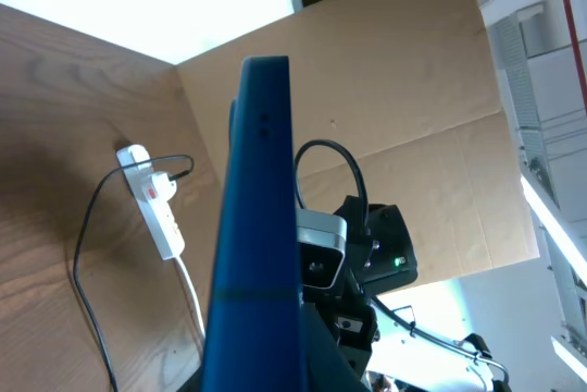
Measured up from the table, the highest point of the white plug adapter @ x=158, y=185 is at 63mm.
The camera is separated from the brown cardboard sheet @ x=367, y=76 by 912mm.
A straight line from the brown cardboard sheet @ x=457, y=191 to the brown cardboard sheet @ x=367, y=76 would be 387mm long.
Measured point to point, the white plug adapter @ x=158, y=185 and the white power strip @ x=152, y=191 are 13mm apart.
